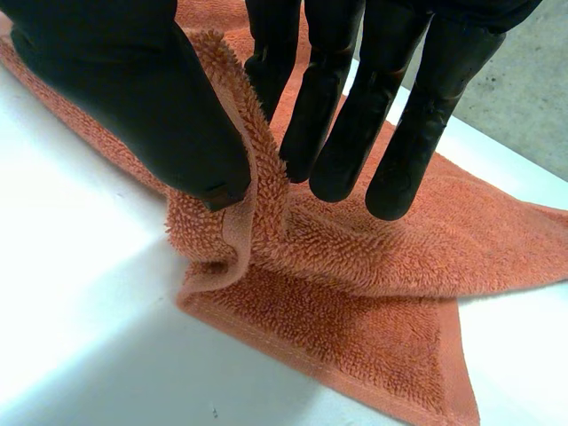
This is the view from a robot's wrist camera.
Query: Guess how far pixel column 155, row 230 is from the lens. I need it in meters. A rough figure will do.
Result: 0.15
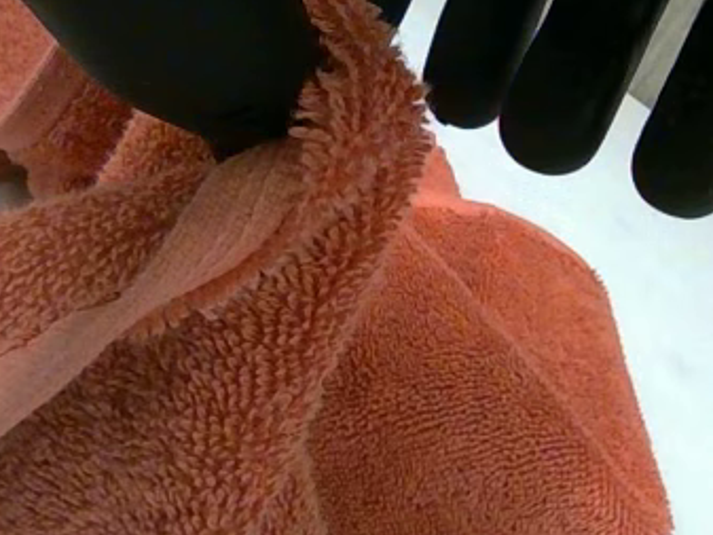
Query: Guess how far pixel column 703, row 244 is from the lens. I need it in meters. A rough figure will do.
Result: 0.50
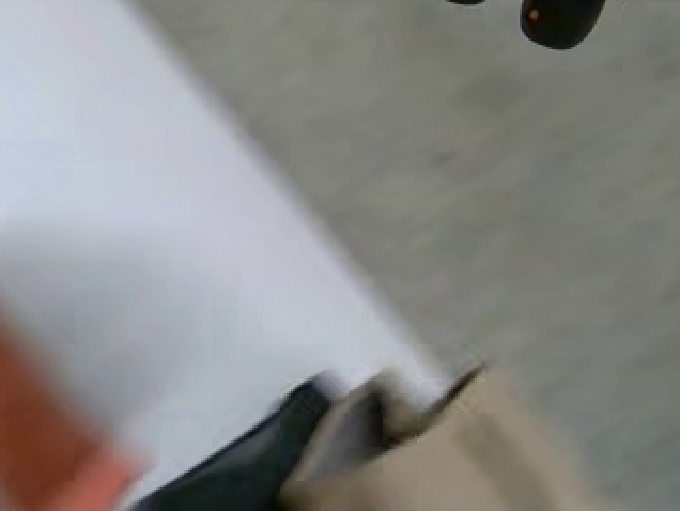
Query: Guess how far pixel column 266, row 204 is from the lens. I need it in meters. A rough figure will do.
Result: 0.63
